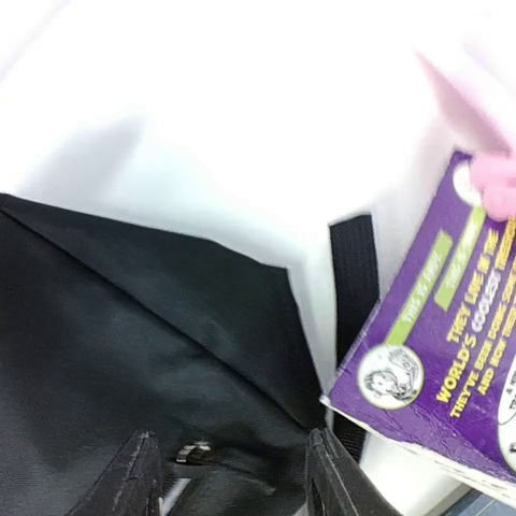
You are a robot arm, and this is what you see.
[request] After spinning the image a full circle, would the purple book @ (468, 366) lie left or right of centre?
[reply] Right
[request] If this photo were printed on thin paper and viewed through the back against a light, would the purple book @ (468, 366) appear to the right or left of the thin black webbing strap @ (353, 247)?
[reply] Left
